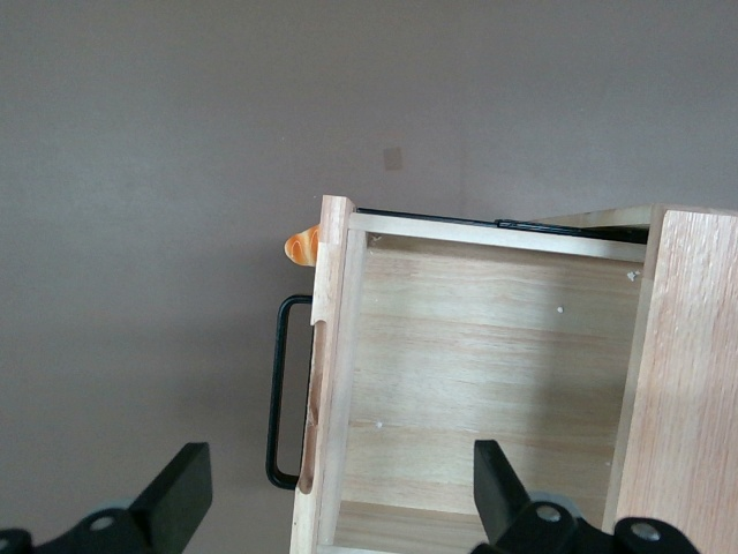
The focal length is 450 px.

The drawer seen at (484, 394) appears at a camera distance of 42.2 centimeters.
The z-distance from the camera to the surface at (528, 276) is 41.0 centimeters.
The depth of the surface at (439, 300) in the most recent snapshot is 41.4 centimeters.
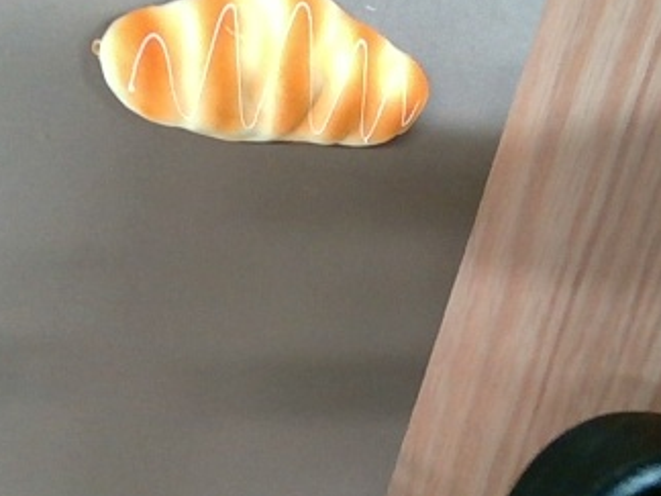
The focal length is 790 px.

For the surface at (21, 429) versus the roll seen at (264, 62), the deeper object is the surface at (21, 429).
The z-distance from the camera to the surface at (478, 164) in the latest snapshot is 38.4 centimeters.
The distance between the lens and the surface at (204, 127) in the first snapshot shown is 61.1 centimeters.
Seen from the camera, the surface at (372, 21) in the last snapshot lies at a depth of 35.0 centimeters.
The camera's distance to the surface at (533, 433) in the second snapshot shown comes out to 16.8 centimeters.
